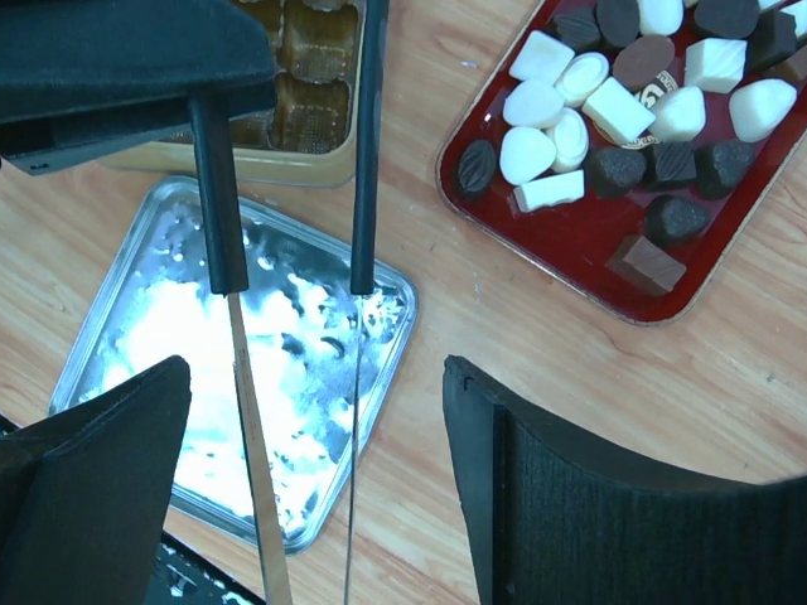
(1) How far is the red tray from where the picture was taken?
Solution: 329 millimeters
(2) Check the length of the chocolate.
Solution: 37 millimeters
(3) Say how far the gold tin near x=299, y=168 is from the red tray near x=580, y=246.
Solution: 176 millimeters
